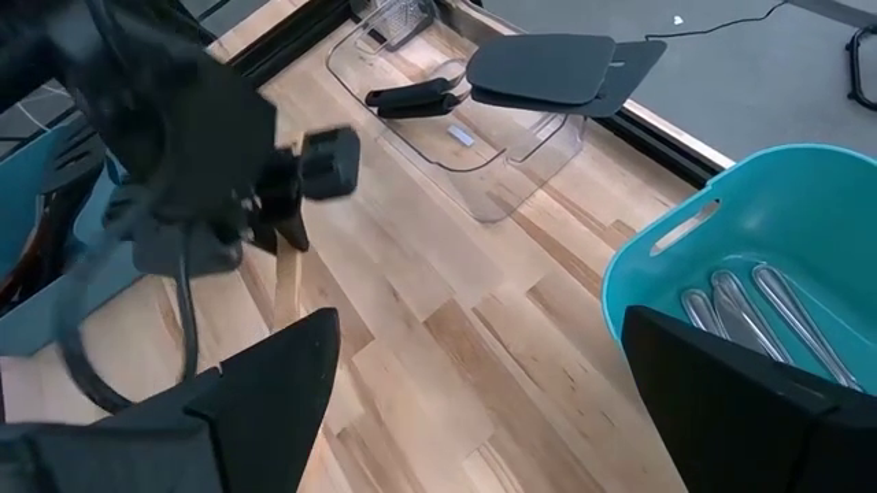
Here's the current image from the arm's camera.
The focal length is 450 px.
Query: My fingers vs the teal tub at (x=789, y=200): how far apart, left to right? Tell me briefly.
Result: From here, 231 mm to the right.
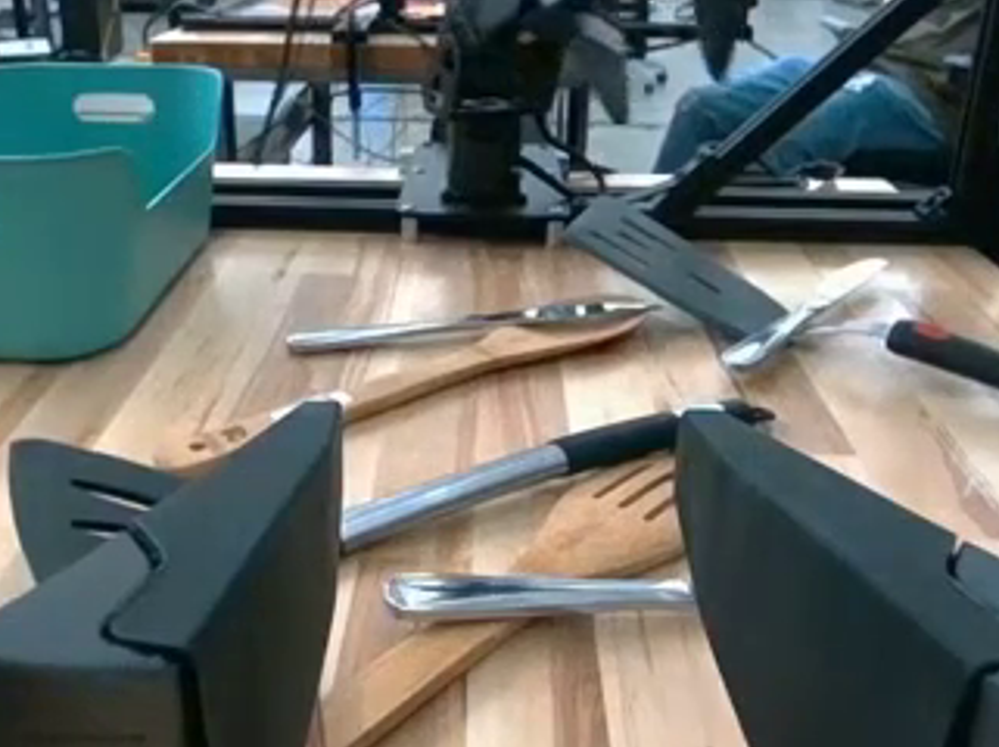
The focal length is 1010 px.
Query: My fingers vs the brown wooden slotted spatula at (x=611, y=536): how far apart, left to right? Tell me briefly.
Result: From here, 61 mm to the right.
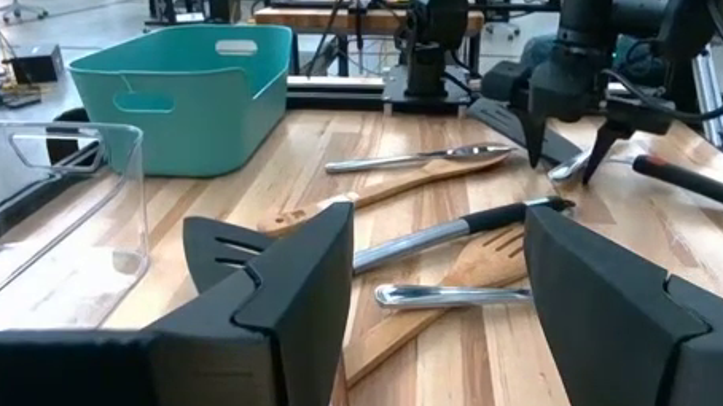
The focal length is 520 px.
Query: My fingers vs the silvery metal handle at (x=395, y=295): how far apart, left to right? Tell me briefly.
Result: From here, 12 mm to the left.
